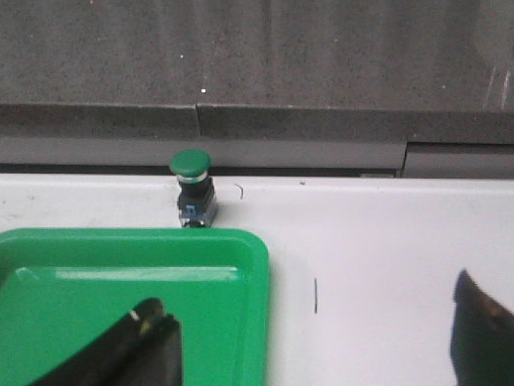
Edge to edge, the green button spans 4cm.
The camera sees the green button at a depth of 46cm.
The estimated depth of the green tray from the camera is 44cm.
